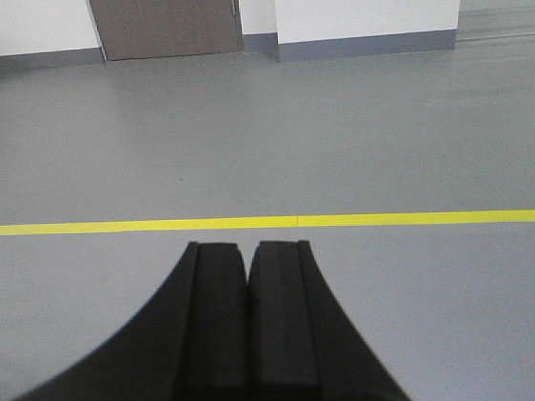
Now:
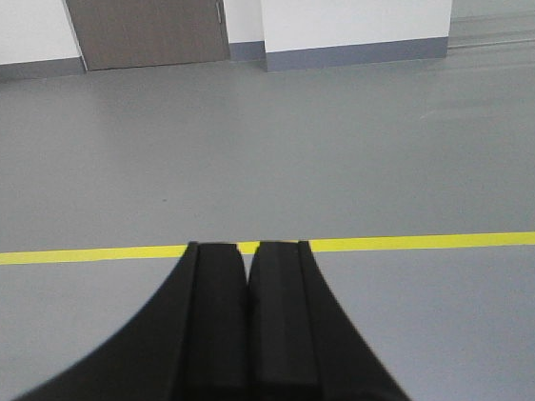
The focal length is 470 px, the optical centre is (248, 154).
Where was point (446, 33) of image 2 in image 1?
[455, 26]
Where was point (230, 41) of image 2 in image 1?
[244, 33]
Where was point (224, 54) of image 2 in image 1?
[237, 46]
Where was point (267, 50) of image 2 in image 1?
[280, 42]
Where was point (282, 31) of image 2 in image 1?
[294, 24]
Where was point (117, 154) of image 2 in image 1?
[135, 138]
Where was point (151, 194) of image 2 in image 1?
[168, 174]
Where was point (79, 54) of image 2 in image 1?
[99, 45]
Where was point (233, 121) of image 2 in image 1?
[246, 108]
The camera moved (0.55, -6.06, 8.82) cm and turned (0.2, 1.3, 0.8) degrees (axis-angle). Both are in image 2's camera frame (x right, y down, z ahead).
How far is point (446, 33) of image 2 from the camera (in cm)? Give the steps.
In image 1: (455, 26)
Lens distortion: small
Without the rotation = (455, 26) rotated by (-0.2, -1.3, -0.8) degrees = (440, 26)
Parallax in y = 26 - 33 = -7 px, too small to triangulate
Depth ≈ 241.1 cm
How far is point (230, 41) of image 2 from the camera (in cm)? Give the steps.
In image 1: (244, 33)
Lens distortion: small
Without the rotation = (244, 33) rotated by (-0.2, -1.3, -0.8) degrees = (232, 35)
Parallax in y = 35 - 41 = -6 px, too small to triangulate
Depth ≈ 276.9 cm
